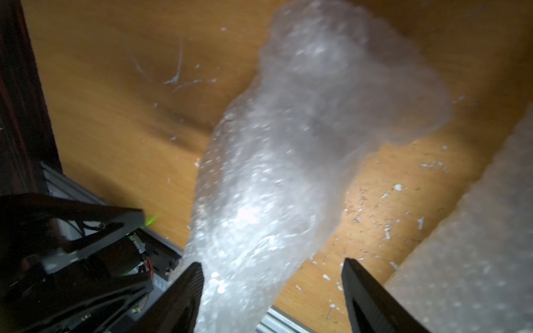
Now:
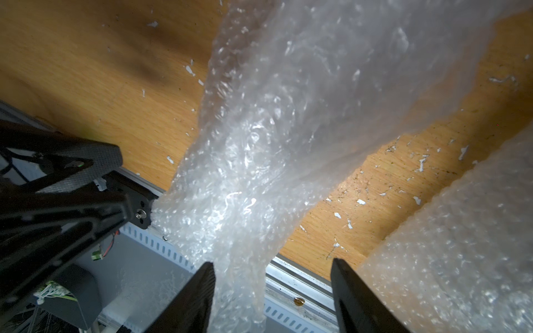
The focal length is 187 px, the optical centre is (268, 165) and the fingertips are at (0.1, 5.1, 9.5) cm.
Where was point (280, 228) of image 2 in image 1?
[258, 299]
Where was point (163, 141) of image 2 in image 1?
[183, 214]
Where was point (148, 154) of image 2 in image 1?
[173, 223]
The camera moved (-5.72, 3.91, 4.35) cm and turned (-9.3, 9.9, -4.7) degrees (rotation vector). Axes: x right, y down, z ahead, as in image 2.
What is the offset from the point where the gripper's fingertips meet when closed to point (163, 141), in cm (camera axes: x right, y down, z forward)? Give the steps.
In image 1: (183, 214)
Lens distortion: small, but non-square pixels can throw off triangulation
Estimated depth ≈ 23.0 cm
Right of the camera ≈ -13.0 cm
Down from the camera ≈ -2.7 cm
Offset = (right, down, depth) − fingertips = (-13.0, -2.7, 23.0) − (0.1, 5.1, 9.5) = (-13.1, -7.8, 13.5) cm
Between the fingers? no
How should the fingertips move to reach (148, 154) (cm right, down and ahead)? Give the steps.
In image 1: (173, 223)
Lens distortion: small, but non-square pixels can throw off triangulation
Estimated depth ≈ 24.4 cm
Right of the camera = (x − centre x) × depth ÷ focal length = (148 − 268) × 24.4 ÷ 187 = -15.7 cm
Down from the camera = (y − centre y) × depth ÷ focal length = (154 − 165) × 24.4 ÷ 187 = -1.4 cm
Offset = (right, down, depth) − fingertips = (-15.7, -1.4, 24.4) − (0.1, 5.1, 9.5) = (-15.8, -6.5, 14.9) cm
Between the fingers? no
